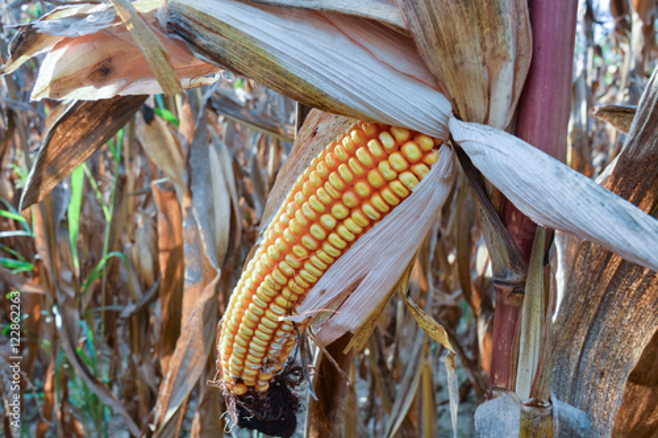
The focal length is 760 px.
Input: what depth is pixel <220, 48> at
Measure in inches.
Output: 14.9 inches from the camera.
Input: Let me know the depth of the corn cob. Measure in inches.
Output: Around 15.8 inches.
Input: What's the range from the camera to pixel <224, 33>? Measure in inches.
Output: Roughly 14.8 inches.
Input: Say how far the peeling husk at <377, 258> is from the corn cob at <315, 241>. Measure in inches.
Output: Best guess: 1.3 inches.
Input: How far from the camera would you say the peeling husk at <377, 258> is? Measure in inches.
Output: About 15.8 inches from the camera.
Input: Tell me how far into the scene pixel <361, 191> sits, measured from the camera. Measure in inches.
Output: It's 15.2 inches away.
